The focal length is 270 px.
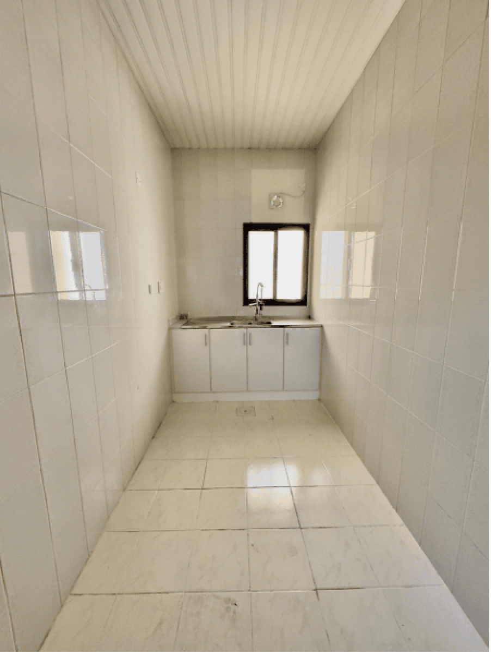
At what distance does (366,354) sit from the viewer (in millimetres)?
1944

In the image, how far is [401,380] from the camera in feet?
4.98

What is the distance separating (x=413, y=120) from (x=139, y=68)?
1.83 m

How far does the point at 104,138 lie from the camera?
5.04 feet

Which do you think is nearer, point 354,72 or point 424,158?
point 424,158

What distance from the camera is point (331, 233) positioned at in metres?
2.68

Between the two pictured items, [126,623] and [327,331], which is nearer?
[126,623]

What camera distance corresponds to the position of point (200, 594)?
1158 mm

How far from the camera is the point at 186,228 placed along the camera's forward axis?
3223 millimetres

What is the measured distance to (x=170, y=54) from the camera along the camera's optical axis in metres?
1.78

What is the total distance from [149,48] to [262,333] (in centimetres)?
231

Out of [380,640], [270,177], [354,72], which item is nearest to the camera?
[380,640]

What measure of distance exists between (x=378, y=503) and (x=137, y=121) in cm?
306

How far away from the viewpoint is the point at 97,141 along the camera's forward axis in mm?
1461

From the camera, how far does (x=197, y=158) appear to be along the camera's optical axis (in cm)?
313

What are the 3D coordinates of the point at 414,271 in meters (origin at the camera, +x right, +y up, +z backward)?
(0.87, 0.28, -1.41)

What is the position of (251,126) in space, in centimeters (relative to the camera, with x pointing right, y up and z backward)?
(6, 194, -267)

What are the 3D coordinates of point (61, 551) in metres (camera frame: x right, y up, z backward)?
(-0.75, -0.92, -1.12)

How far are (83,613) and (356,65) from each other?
3.35 m

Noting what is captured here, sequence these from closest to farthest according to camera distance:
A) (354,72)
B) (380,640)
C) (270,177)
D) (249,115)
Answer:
(380,640) → (354,72) → (249,115) → (270,177)

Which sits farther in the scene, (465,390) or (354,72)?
(354,72)

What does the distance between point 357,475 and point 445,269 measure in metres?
1.43

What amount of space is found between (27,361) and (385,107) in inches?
90.0
